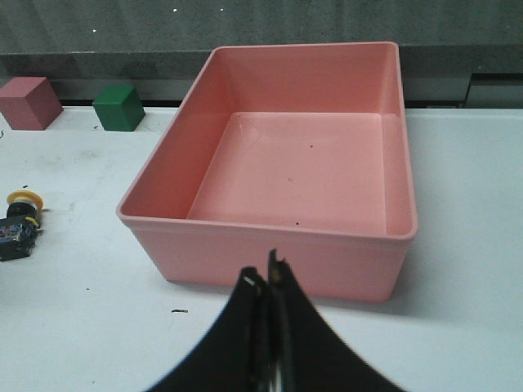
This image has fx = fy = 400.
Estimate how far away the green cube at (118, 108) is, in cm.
60.4
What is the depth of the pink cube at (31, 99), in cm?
63.1
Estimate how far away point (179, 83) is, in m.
0.618
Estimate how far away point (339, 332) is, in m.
0.346
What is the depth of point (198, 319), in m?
0.370
